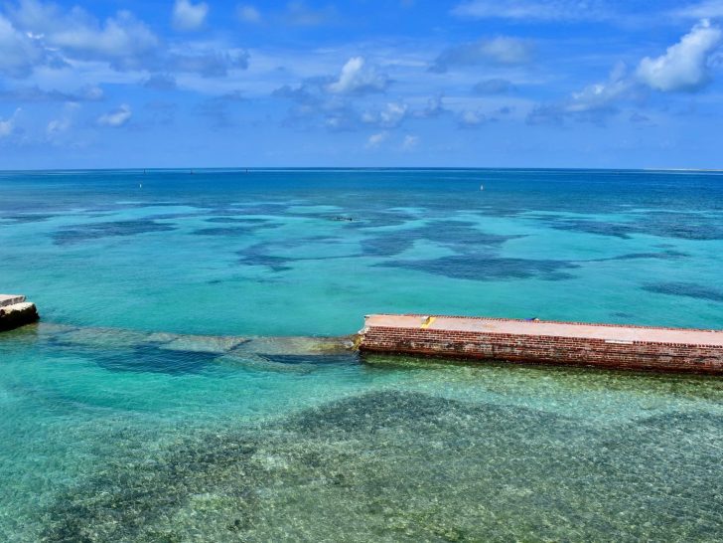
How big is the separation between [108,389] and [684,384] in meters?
13.5

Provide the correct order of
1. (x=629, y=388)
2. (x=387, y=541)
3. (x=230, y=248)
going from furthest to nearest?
(x=230, y=248) → (x=629, y=388) → (x=387, y=541)

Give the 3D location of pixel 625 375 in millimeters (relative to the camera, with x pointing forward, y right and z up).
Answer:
(15281, 6452, -2539)

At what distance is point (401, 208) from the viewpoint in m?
69.0

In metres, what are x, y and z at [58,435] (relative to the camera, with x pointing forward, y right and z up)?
(12.21, -5.93, -3.19)

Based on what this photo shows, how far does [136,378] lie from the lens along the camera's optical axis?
50.1 ft

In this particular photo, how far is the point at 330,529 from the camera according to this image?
360 inches

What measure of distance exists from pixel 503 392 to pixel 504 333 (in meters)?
2.41

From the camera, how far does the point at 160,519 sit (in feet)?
30.7

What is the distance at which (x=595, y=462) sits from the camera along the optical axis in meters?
11.0

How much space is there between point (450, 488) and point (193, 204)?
7077 cm

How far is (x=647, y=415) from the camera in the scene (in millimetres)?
12906

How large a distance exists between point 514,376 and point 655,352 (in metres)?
3.55

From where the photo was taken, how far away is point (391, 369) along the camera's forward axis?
52.1 feet

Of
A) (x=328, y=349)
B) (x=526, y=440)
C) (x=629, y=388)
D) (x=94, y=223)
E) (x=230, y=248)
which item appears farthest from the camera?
(x=94, y=223)

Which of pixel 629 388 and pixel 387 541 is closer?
pixel 387 541

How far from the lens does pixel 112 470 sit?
1074 cm

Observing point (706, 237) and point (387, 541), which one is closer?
point (387, 541)

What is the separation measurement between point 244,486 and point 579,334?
9.87m

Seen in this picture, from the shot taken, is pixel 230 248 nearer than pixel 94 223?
Yes

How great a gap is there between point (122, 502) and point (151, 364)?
677cm

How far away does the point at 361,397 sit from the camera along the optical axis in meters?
14.0

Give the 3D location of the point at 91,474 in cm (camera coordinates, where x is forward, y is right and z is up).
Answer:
(1062, -459, -346)
